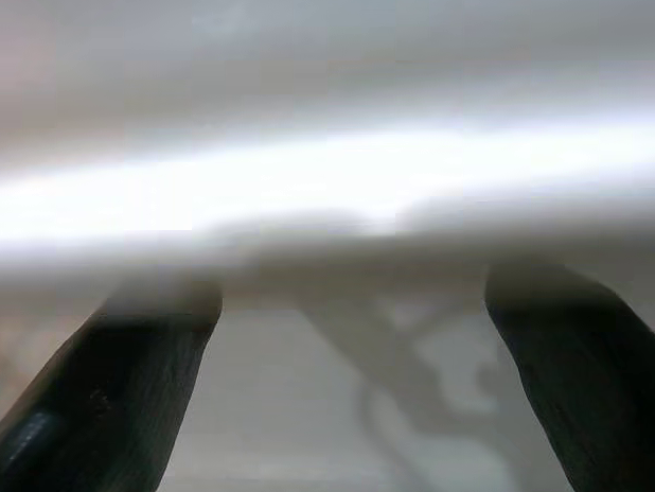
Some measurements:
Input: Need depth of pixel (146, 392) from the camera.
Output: About 2.6in from the camera.
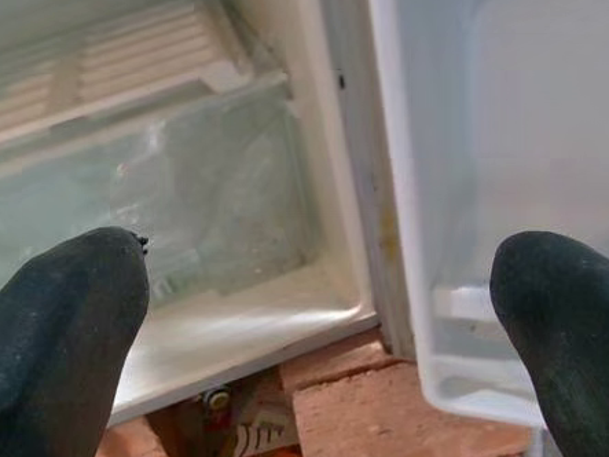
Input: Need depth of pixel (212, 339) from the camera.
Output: About 22.4in from the camera.
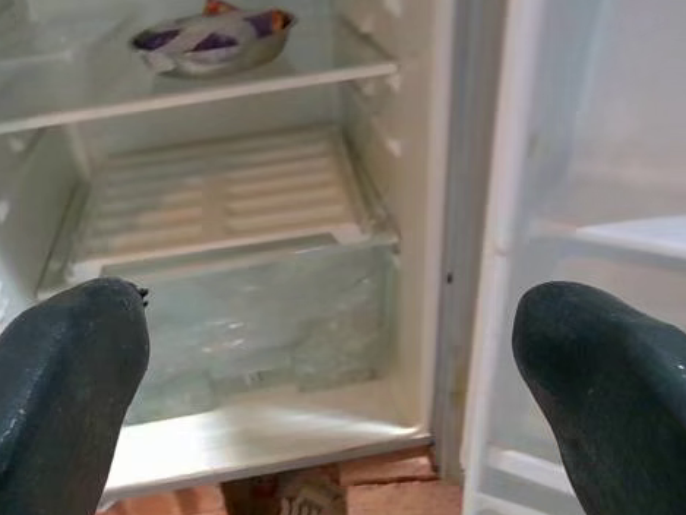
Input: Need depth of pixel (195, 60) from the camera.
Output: About 20.9in from the camera.
